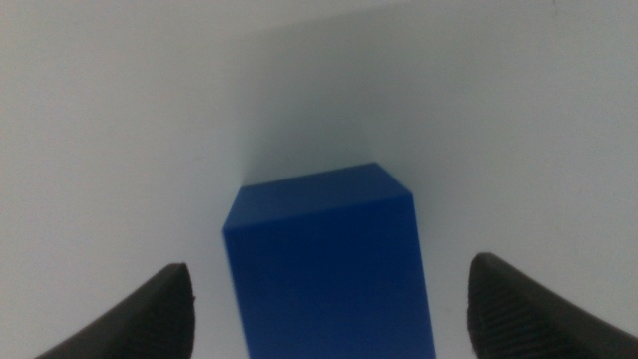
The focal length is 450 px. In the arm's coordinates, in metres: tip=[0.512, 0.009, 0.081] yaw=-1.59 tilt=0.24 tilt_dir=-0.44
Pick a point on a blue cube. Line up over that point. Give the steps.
Blue cube: pixel (329, 260)
Where the gripper would land: (325, 270)
Offset right in the picture ~ 0.001 m
Offset up in the picture ~ 0.003 m
Picture right, in the arm's axes = (cos(yaw), sin(yaw)) = (cos(-1.59), sin(-1.59)) = (-0.019, -1.000)
Picture up, in the arm's axes = (-sin(yaw), cos(yaw)) = (1.000, -0.019)
Move = offset right * picture right + offset up * picture up = 0.001 * (-0.019, -1.000) + 0.003 * (1.000, -0.019) = (0.003, -0.001) m
New position = tip + move = (0.512, 0.009) + (0.003, -0.001) = (0.515, 0.008) m
Length of the move = sqrt(0.003**2 + (-0.001)**2) = 0.003 m
Lined up before the move (within 0.02 m)? 0.003 < 0.02, so yes
